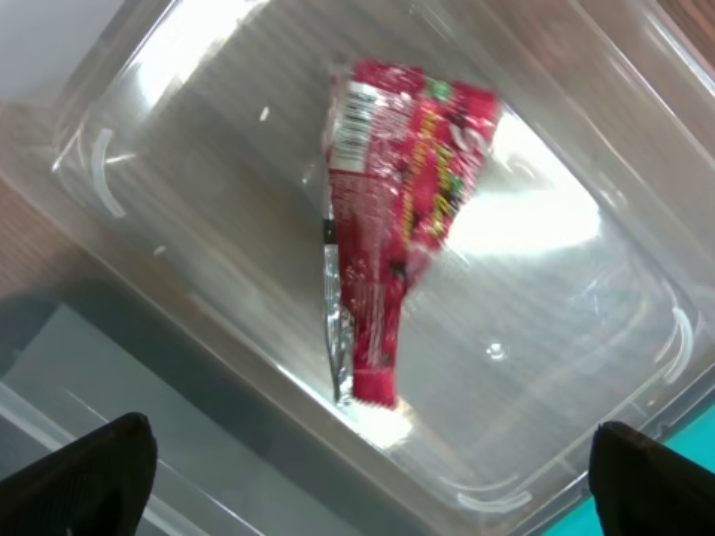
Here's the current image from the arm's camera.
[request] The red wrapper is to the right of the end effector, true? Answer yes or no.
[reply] yes
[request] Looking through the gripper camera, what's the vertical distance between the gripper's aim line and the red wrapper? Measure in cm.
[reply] 4.2 cm up
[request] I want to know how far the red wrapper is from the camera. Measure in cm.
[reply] roughly 18.4 cm
